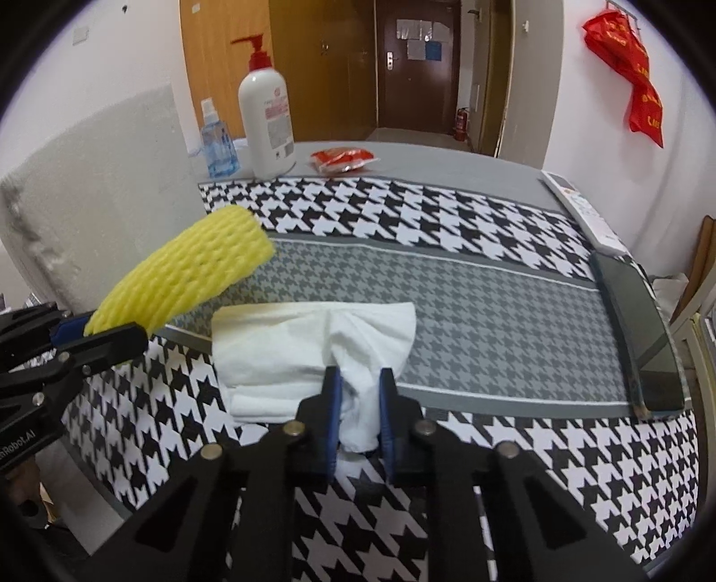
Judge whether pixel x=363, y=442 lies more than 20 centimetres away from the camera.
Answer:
No
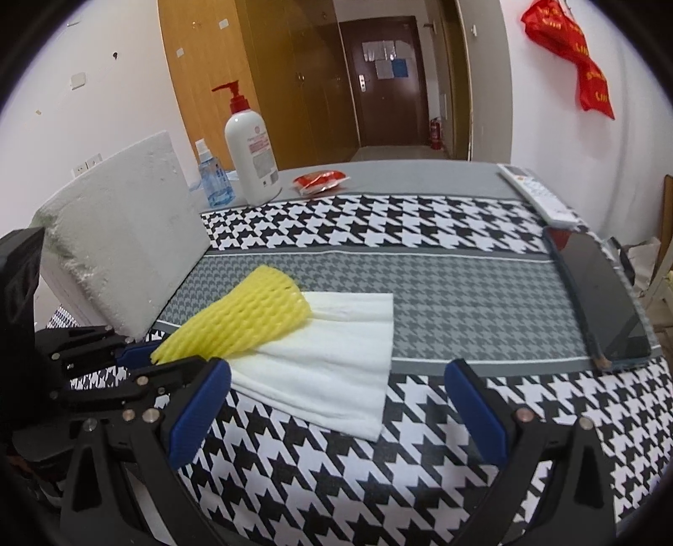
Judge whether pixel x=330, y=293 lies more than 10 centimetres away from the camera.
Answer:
Yes
